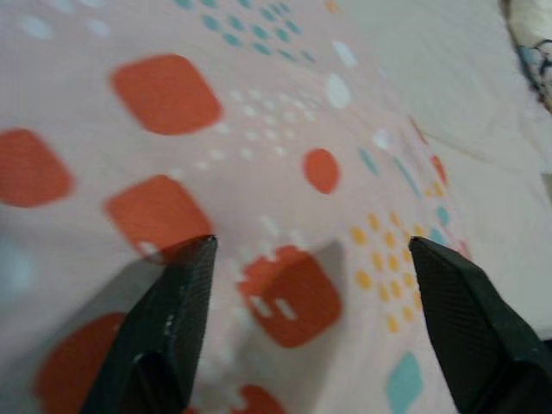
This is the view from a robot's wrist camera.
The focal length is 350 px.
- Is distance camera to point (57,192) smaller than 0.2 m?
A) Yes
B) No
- A)
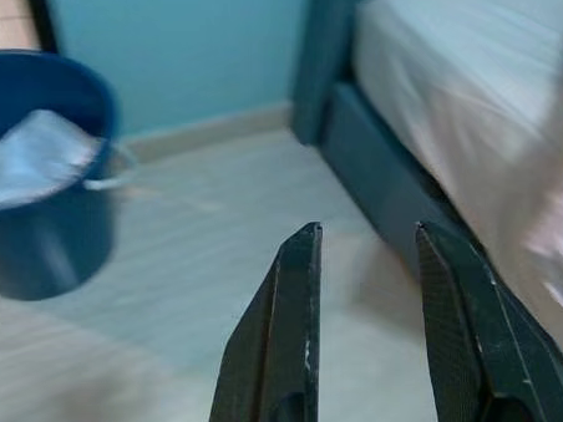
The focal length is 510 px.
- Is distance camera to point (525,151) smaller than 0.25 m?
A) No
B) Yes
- A)
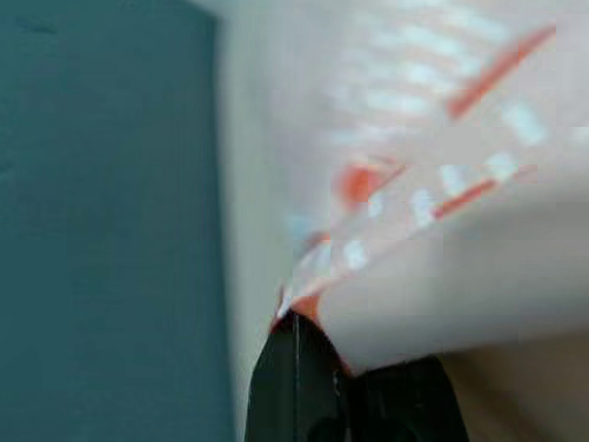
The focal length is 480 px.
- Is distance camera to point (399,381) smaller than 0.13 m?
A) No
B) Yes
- B)
